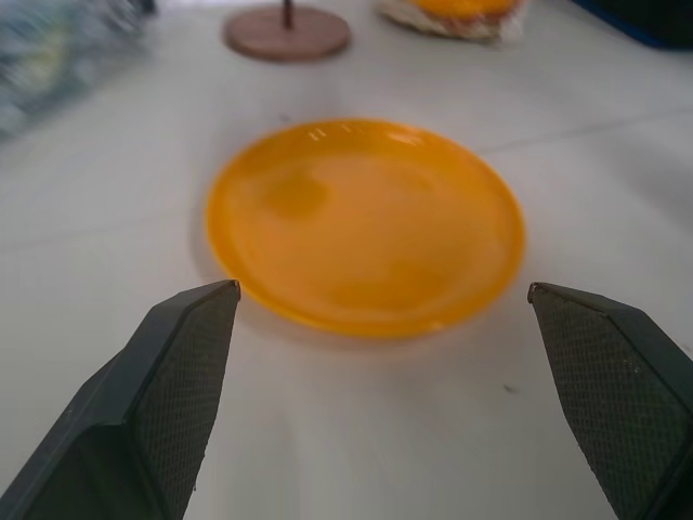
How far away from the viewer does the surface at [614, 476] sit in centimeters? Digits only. 7.1
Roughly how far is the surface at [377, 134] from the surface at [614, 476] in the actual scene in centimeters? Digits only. 30.2
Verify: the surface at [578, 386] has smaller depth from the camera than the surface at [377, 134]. Yes
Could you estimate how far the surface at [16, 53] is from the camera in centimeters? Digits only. 35.6
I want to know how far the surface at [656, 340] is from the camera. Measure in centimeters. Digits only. 6.9
